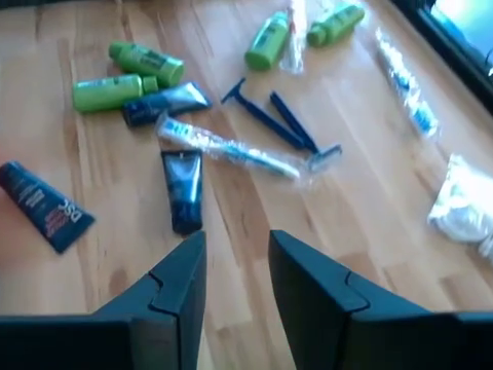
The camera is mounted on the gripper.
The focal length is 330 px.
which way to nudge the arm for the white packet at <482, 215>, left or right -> Right
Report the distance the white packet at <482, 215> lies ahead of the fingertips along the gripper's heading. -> 19 cm
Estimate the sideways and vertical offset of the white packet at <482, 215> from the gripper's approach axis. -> Right 25 cm / down 8 cm
